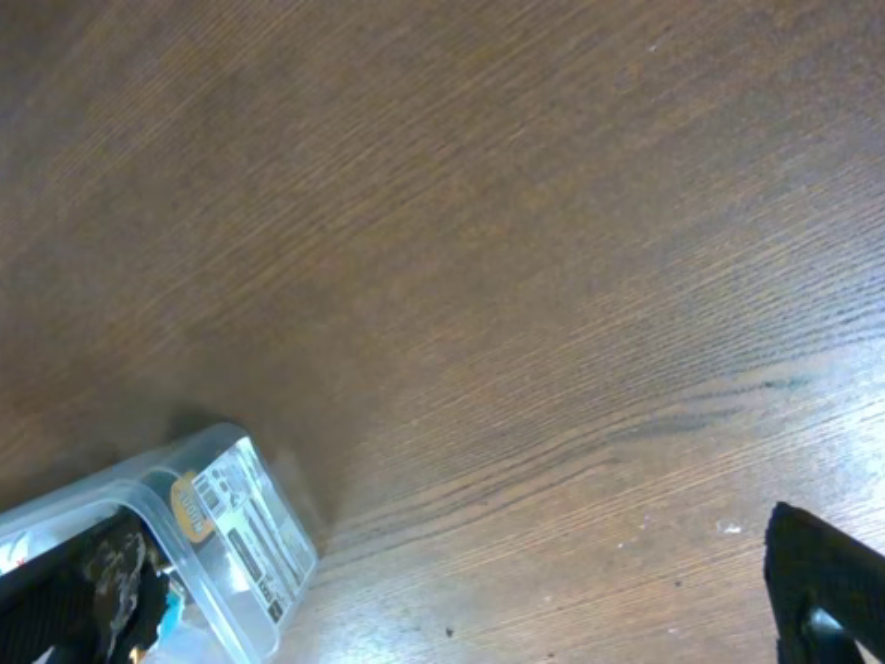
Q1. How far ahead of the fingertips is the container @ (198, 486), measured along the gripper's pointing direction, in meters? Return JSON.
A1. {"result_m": 0.161}

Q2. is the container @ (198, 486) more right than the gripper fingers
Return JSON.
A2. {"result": false}

